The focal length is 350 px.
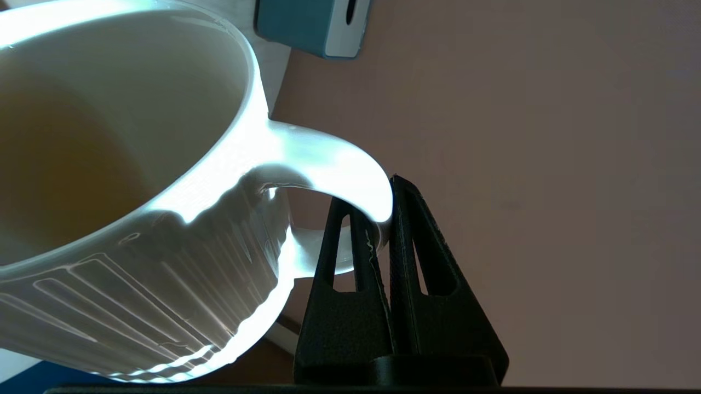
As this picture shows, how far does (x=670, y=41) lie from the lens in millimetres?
337

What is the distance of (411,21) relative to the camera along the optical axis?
1.380 ft

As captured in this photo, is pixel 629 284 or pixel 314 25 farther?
pixel 629 284

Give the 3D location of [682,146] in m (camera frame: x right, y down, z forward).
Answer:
(0.343, -0.054, 0.360)

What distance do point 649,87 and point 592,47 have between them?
69mm

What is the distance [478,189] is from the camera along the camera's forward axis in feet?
1.498

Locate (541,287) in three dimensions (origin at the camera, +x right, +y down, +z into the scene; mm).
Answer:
(253, 118, 466)

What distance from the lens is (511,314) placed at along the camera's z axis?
496mm

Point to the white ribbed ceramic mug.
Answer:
(137,219)

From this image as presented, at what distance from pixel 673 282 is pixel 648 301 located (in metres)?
0.036

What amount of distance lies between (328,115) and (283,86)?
0.265 feet

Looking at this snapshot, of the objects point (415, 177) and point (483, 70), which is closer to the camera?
point (483, 70)

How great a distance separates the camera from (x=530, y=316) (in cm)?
48.5

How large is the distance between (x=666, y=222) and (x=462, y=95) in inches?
10.53

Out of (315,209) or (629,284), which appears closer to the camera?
(629,284)

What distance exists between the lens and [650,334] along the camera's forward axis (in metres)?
0.432

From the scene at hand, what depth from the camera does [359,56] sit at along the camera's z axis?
18.05 inches

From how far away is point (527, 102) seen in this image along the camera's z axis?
40.2cm
